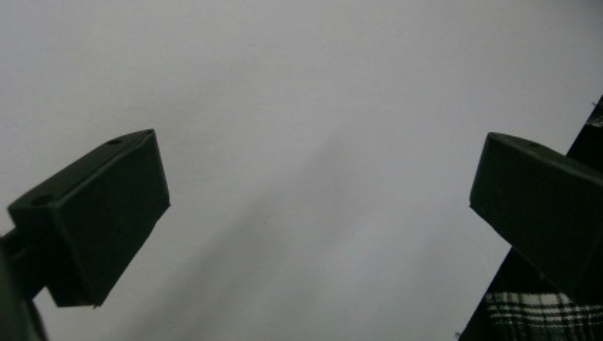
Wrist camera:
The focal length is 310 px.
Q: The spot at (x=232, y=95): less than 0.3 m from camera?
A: Yep
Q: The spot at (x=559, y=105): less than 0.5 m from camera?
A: Yep
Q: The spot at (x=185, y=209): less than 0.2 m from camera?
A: Yep
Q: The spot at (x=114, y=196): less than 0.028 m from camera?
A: Nope
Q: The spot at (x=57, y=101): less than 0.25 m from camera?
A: Yep
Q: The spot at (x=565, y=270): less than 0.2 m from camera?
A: Yep
